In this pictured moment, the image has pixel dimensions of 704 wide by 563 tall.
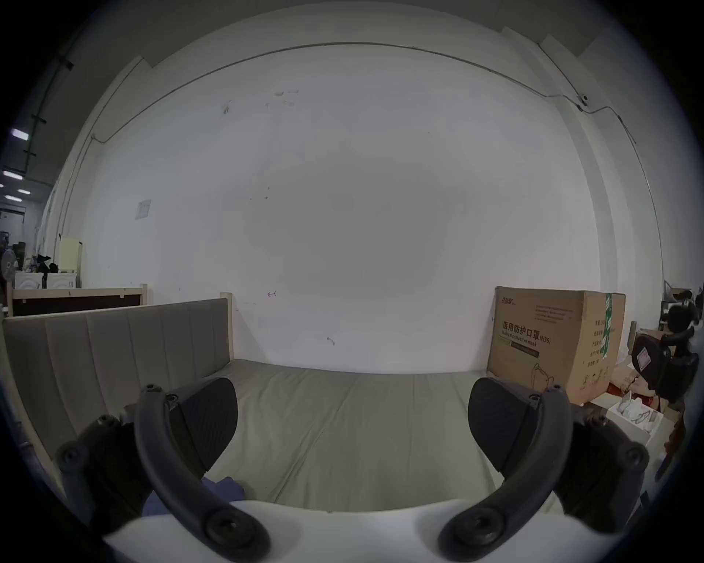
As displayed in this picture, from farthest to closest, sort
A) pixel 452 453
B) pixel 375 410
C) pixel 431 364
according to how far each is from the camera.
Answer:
1. pixel 431 364
2. pixel 375 410
3. pixel 452 453

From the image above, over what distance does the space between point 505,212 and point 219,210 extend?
5.814ft

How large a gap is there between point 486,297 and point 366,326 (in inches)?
27.63

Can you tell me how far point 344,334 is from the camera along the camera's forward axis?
1054mm

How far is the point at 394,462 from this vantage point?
0.409 m

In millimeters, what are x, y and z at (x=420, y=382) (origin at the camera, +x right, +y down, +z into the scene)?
(337, 490, 918)

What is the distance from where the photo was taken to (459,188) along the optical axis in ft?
3.387

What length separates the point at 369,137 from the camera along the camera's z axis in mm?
1055

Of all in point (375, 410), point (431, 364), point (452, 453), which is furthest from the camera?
point (431, 364)

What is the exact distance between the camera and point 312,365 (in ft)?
3.470

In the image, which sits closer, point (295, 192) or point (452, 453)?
point (452, 453)

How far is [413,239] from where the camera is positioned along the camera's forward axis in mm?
1044

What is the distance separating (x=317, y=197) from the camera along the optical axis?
41.85 inches

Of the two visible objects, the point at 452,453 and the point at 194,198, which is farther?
the point at 194,198

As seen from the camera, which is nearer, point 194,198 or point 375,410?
point 375,410

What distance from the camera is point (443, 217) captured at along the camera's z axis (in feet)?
3.405

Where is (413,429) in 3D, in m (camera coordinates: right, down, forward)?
(0.199, 0.481, 0.557)

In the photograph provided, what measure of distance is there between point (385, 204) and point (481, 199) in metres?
0.599

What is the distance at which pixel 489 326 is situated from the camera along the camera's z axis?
1026mm

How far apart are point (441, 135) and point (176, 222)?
1.892m

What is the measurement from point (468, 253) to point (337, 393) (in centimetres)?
97.2

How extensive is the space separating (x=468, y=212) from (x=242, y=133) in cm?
157.4

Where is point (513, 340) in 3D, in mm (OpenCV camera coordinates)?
(818, 293, 826)
